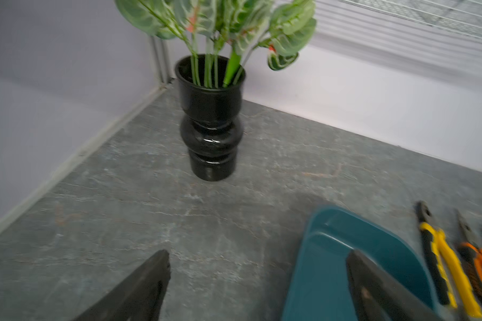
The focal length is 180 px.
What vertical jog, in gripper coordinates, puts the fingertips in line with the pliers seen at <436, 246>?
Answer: 0.190 m down
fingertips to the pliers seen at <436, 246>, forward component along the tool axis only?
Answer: 0.158 m
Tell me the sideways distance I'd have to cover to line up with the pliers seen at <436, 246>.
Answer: 0.327 m to the right
